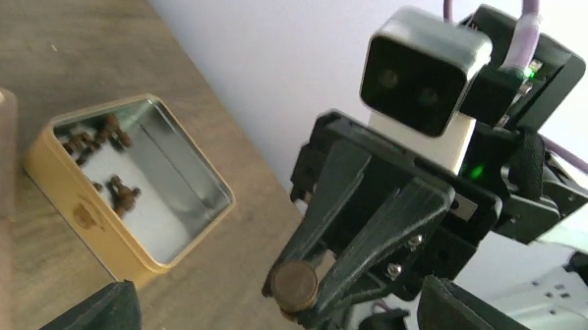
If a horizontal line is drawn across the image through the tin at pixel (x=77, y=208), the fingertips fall below it.
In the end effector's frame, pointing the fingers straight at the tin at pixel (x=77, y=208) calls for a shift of 19.2 cm left and 12.2 cm down.
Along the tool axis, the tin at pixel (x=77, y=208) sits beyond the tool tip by 24.1 cm.
